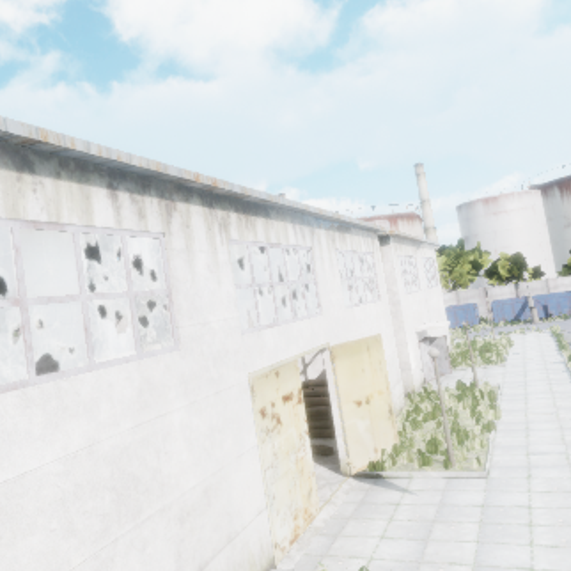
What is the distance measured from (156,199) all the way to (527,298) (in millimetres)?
54619

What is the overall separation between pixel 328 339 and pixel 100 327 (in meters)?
18.5

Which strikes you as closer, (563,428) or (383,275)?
(563,428)

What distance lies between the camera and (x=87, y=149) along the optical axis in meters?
7.69

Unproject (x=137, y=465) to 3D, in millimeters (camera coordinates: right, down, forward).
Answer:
(-2225, 2669, 8394)

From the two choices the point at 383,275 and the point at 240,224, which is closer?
the point at 240,224

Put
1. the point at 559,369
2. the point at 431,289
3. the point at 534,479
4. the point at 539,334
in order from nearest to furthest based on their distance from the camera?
the point at 534,479, the point at 559,369, the point at 431,289, the point at 539,334

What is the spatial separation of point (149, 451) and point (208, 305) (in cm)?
321

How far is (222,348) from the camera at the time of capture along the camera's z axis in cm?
1130

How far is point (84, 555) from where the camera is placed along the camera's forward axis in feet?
23.6

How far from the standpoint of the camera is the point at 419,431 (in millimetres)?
20923

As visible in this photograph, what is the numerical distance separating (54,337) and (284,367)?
113 feet

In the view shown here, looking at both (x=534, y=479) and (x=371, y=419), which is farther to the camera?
(x=371, y=419)

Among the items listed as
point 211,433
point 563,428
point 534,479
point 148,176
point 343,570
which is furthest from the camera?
point 563,428

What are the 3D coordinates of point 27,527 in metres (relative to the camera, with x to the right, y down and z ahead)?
(-2.99, 2.79, 6.43)

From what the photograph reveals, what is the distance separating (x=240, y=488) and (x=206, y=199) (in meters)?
5.78

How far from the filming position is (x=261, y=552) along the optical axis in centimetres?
1158

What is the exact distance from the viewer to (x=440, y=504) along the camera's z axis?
47.9 ft

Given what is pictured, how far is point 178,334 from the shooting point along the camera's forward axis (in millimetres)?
9969

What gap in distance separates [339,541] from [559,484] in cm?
594

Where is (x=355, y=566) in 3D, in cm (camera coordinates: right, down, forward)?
(136, 566, 1187)

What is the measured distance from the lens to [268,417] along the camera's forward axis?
1271cm

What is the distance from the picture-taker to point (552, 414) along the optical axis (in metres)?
21.9
